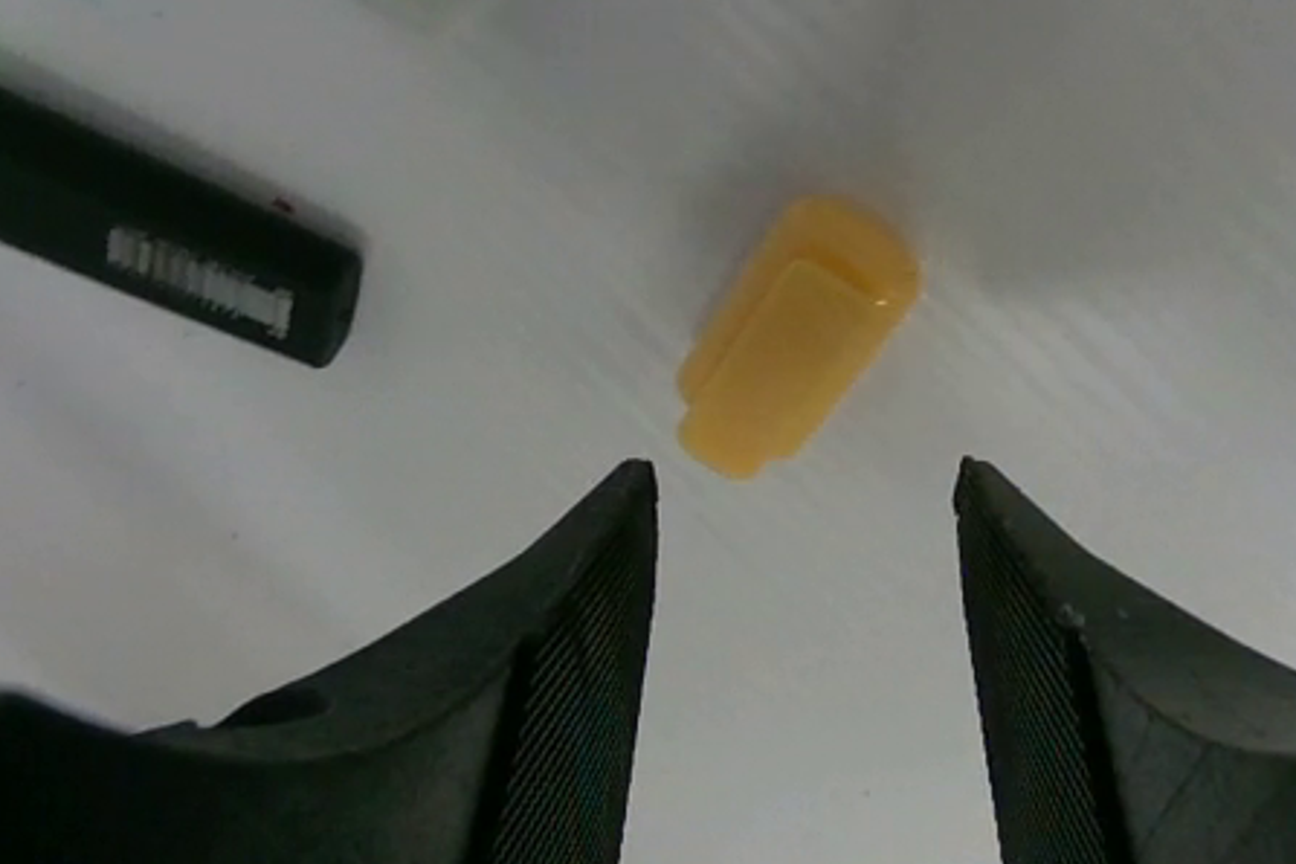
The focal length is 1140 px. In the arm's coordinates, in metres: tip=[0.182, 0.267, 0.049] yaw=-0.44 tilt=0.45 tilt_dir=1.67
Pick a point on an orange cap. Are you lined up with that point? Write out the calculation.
Orange cap: pixel (798, 329)
Where the gripper would land: (846, 381)
Error right in the picture ≈ -0.007 m
Error up in the picture ≈ 0.009 m
Picture right, in the arm's axes = (cos(yaw), sin(yaw)) = (cos(-0.44), sin(-0.44)) = (0.905, -0.426)
Picture up, in the arm's axes = (-sin(yaw), cos(yaw)) = (0.426, 0.905)
Move = error right * picture right + error up * picture up = -0.007 * (0.905, -0.426) + 0.009 * (0.426, 0.905) = (-0.003, 0.011) m
Target = tip + move = (0.182, 0.267) + (-0.003, 0.011) = (0.179, 0.278) m
Length of the move = sqrt((-0.003)^2 + 0.011^2) = 0.011 m
Lined up (within 0.02 m)? 0.011 < 0.02, so yes
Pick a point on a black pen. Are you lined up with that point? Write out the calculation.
Black pen: pixel (143, 230)
Where the gripper would land: (846, 381)
Error right in the picture ≈ -0.118 m
Error up in the picture ≈ 0.015 m
Picture right, in the arm's axes = (cos(yaw), sin(yaw)) = (cos(-0.44), sin(-0.44)) = (0.905, -0.426)
Picture up, in the arm's axes = (-sin(yaw), cos(yaw)) = (0.426, 0.905)
Move = error right * picture right + error up * picture up = -0.118 * (0.905, -0.426) + 0.015 * (0.426, 0.905) = (-0.100, 0.064) m
Target = tip + move = (0.182, 0.267) + (-0.100, 0.064) = (0.082, 0.331) m
Length of the move = sqrt((-0.100)^2 + 0.064^2) = 0.119 m
Lined up (within 0.02 m)? 0.119 >= 0.02, so no
